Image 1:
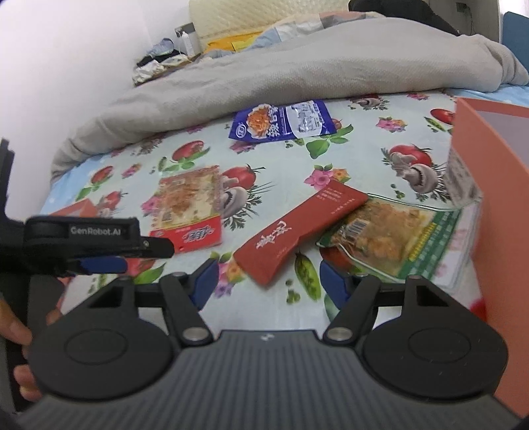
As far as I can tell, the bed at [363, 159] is 12.6 inches from the camera.
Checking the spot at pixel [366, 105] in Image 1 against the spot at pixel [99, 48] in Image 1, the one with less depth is the spot at pixel [366, 105] in Image 1.
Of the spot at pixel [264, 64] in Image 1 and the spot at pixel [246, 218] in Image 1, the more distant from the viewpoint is the spot at pixel [264, 64] in Image 1.
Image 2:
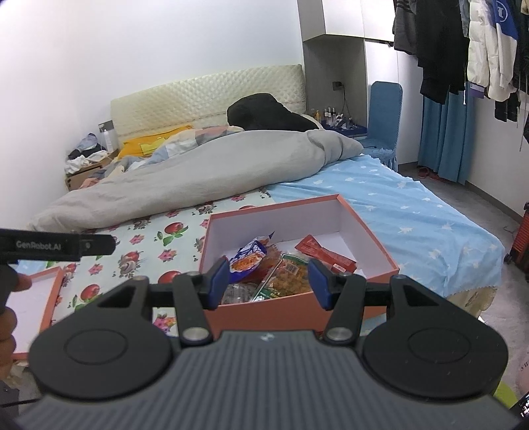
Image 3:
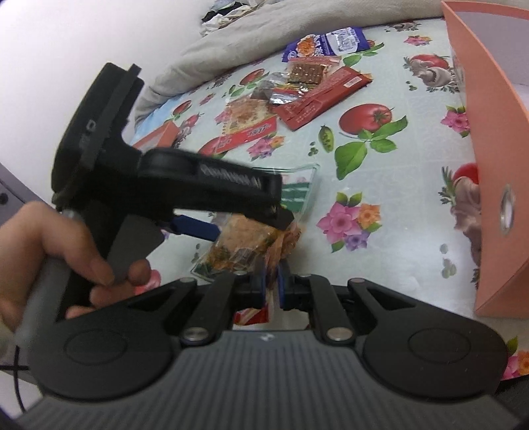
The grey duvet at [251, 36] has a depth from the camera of 21.4 inches.
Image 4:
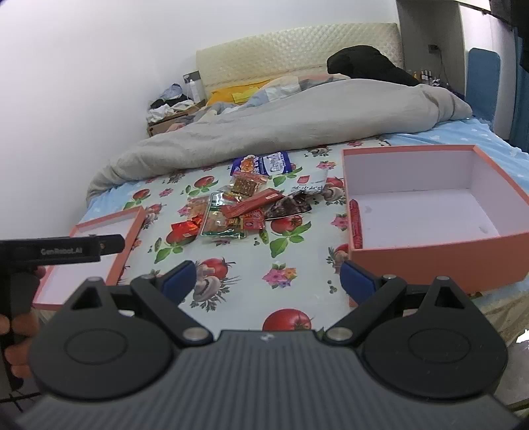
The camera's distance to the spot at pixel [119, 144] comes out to 60.2 inches.
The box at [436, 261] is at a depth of 9.3 inches.
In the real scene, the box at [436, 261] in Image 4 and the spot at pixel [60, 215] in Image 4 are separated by 61.2 inches, point to point.
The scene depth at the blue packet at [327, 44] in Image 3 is 16.1 inches.
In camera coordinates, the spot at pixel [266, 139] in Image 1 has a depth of 16.0 inches.
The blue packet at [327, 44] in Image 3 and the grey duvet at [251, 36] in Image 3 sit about 9.7 inches from each other.
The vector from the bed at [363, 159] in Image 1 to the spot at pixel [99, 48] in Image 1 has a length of 69.1 inches.
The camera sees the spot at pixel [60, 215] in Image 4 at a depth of 39.4 inches.
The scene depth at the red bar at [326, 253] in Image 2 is 21.2 inches.
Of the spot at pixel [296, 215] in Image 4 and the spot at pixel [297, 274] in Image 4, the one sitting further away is the spot at pixel [296, 215] in Image 4.
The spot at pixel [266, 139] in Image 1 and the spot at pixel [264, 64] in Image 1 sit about 10.3 inches from each other.
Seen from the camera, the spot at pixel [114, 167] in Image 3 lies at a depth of 4.4 inches.
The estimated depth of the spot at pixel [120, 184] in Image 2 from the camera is 37.8 inches.
